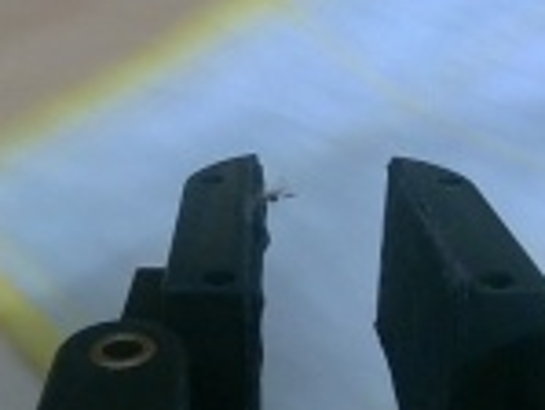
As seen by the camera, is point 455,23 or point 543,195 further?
point 455,23

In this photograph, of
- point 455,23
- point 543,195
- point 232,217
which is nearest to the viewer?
point 232,217

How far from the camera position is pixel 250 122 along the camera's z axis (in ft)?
0.56

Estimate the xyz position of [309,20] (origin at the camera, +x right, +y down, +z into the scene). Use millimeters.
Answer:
(9, -44, 187)

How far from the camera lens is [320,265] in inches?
6.07

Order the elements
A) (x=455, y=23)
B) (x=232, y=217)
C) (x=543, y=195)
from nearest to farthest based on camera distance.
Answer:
(x=232, y=217), (x=543, y=195), (x=455, y=23)

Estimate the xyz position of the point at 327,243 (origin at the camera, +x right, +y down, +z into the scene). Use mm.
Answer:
(11, 8, 157)

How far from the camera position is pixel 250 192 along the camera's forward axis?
0.324 feet

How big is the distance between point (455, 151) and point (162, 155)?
6.2 centimetres

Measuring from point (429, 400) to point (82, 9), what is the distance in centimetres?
13.5

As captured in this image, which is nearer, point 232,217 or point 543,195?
point 232,217

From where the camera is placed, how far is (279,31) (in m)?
0.18

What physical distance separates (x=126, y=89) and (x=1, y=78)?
0.090 feet

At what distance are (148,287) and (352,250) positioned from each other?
0.07m

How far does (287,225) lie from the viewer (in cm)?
15.8

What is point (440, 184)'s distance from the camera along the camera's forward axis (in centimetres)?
9.7

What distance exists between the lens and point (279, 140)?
0.17 m

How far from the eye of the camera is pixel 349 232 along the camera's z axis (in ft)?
0.52

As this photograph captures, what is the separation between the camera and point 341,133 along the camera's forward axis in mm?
171

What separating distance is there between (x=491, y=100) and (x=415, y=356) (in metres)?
0.10

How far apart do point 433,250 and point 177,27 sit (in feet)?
0.38

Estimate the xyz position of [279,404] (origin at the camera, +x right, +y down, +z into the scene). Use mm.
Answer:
(1, 35, 139)

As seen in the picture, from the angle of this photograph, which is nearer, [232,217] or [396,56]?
[232,217]
